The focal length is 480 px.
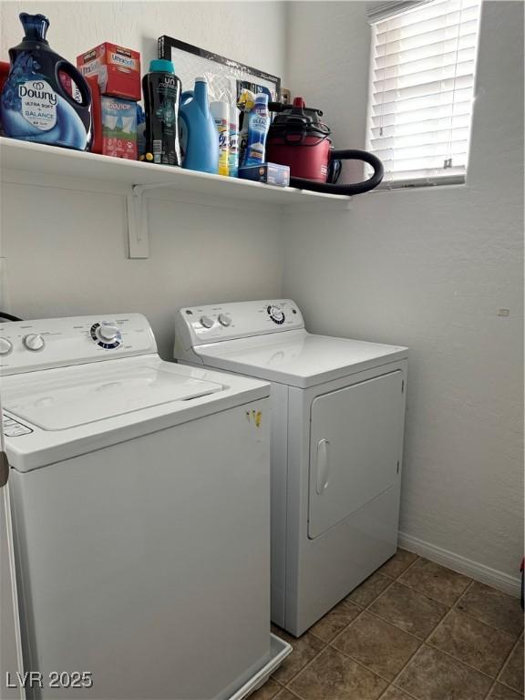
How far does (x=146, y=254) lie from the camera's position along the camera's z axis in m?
1.95

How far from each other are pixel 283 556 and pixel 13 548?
105cm

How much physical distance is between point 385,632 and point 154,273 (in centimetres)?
165

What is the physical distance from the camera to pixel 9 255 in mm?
1586

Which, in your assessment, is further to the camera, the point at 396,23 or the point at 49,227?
the point at 396,23

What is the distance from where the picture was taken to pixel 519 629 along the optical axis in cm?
179

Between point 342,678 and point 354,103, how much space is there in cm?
230

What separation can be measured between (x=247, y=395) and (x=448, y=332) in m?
1.08

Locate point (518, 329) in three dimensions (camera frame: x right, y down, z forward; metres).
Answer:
(0.98, -0.08, 1.84)

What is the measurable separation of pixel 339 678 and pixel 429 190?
6.08 feet

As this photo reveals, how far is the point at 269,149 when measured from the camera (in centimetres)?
202

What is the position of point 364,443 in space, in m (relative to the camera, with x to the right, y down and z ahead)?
(0.40, 0.36, 1.88)

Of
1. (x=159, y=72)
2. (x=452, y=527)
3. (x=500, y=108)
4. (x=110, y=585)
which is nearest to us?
(x=110, y=585)

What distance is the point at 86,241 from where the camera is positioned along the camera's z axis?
1777mm

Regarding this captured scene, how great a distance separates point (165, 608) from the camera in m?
1.23

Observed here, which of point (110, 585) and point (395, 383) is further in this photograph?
point (395, 383)

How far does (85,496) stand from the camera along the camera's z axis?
1029 mm

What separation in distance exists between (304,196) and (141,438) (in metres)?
1.37

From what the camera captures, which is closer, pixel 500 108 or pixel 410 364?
pixel 500 108

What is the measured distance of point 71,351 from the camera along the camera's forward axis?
5.03 feet

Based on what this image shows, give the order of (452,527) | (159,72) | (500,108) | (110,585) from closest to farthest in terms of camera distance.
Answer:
(110,585)
(159,72)
(500,108)
(452,527)

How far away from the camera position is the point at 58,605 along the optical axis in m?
1.01

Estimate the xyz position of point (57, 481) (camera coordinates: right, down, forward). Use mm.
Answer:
(-416, 268, 979)
